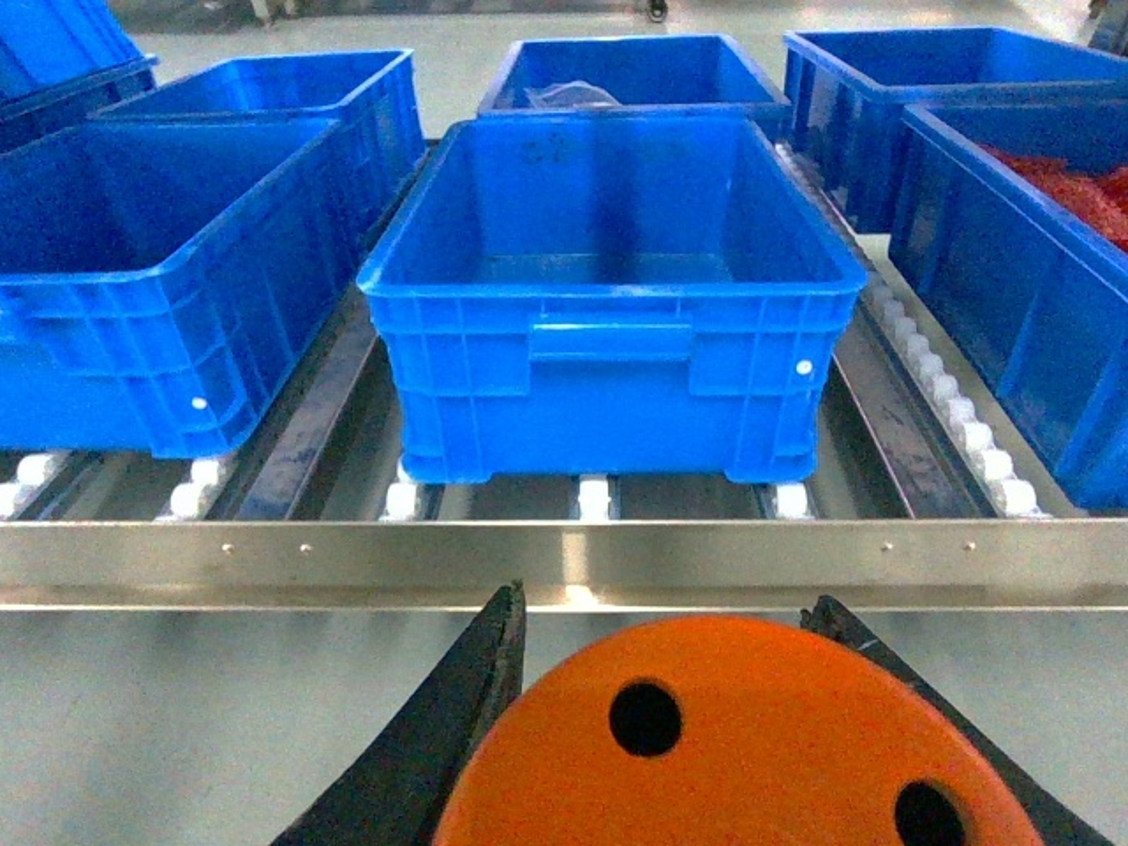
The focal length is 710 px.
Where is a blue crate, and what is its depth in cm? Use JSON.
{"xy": [653, 263], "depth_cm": 83.5}
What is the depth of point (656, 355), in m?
0.448
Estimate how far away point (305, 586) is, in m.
0.525
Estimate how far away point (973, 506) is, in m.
0.516
